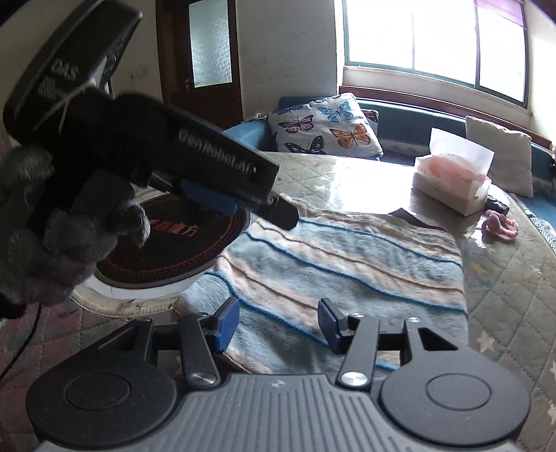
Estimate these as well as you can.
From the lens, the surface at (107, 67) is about 10.7 cm away.
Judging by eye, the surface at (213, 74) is 212.5 cm from the camera.
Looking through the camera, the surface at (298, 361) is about 15.0 cm away.
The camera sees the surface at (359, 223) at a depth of 25.6 cm.
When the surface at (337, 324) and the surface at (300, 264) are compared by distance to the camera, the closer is the surface at (337, 324).
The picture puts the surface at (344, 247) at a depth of 23.1 cm.
